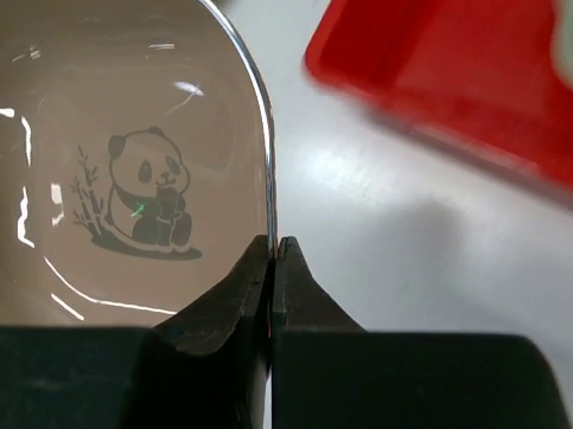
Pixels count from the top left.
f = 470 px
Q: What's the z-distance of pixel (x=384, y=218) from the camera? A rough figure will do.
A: 14 inches
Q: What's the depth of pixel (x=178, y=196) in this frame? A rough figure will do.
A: 7 inches
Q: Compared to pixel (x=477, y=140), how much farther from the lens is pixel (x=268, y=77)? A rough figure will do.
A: 6 inches
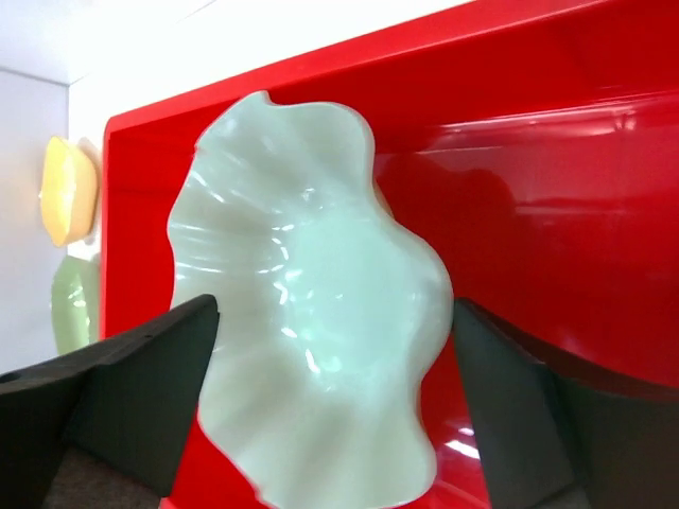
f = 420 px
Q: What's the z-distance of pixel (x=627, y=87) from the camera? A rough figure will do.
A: 6 inches
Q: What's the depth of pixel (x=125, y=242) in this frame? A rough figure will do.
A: 14 inches
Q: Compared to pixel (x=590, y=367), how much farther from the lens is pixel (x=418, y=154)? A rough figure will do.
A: 6 inches
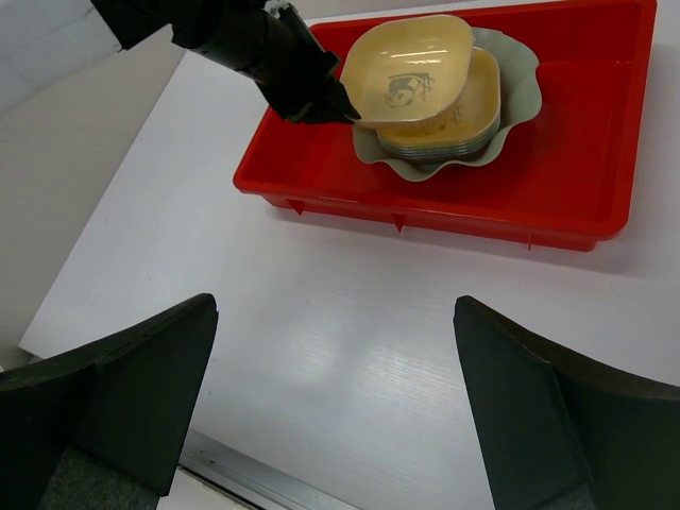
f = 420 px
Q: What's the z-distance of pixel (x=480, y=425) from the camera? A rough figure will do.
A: 5 inches
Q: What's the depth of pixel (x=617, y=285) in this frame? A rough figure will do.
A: 16 inches
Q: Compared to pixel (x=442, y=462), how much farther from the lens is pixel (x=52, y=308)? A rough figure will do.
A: 11 inches
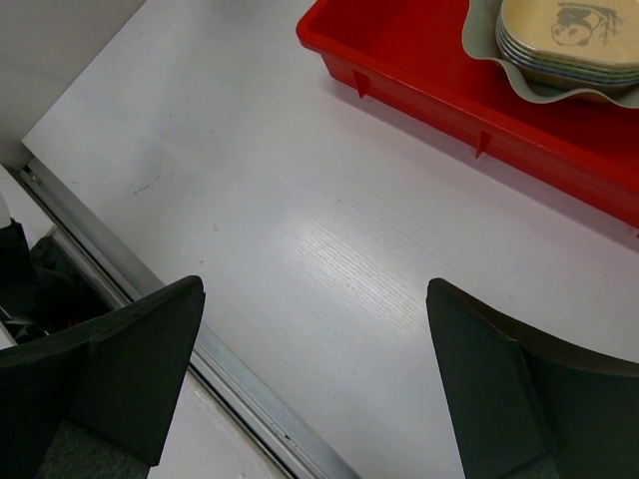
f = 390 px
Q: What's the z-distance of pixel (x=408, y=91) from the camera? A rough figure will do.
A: 14 inches
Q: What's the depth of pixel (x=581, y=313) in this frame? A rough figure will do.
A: 12 inches
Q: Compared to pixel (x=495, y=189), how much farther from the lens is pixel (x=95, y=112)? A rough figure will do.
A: 8 inches
